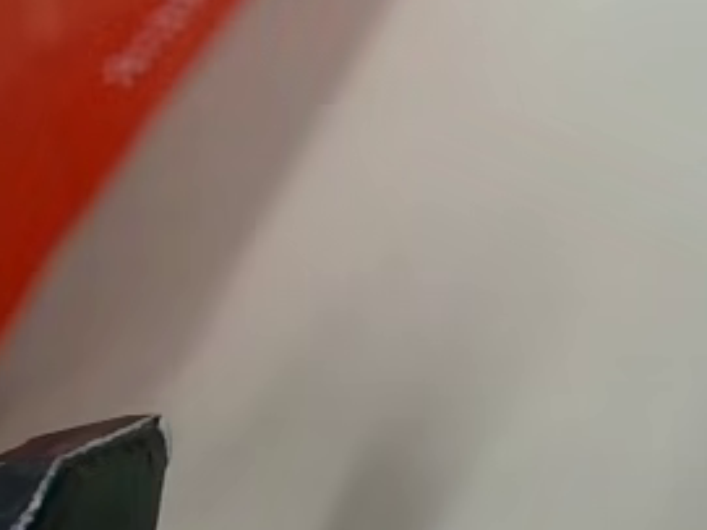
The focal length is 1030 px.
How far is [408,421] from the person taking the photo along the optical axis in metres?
0.147

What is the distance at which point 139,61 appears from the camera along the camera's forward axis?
0.175 meters

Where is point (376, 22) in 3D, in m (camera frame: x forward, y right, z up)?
(0.207, 0.005, 0.046)

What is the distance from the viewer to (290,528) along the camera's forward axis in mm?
134

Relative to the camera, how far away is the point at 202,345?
154 mm

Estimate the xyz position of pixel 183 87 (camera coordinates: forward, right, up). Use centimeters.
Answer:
(19.1, -3.0, 3.1)

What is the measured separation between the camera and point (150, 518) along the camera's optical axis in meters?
0.096

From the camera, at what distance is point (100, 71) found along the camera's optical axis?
16.3 centimetres

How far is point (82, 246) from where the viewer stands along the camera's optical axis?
0.542 feet

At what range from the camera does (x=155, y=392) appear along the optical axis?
148mm

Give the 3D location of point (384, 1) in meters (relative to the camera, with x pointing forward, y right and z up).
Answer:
(0.211, 0.006, 0.051)

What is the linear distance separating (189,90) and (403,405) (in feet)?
0.248

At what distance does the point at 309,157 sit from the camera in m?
0.183
